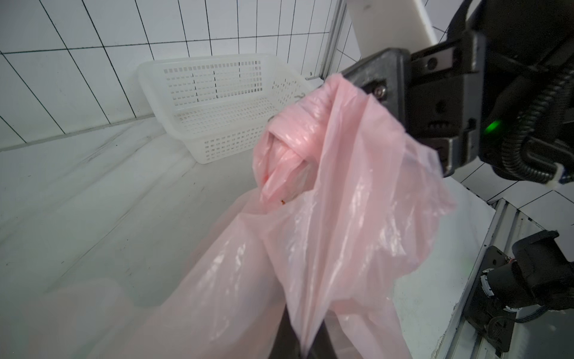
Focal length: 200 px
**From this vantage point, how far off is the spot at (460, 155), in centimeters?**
The camera is 10.3 cm from the spot at (460, 155).

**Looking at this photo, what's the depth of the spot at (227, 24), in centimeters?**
Around 50.4 cm.

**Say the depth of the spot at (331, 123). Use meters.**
Approximately 0.070 m.

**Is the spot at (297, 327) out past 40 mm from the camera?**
yes

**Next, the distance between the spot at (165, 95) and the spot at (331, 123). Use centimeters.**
approx 54.2 cm

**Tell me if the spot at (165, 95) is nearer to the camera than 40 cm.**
no

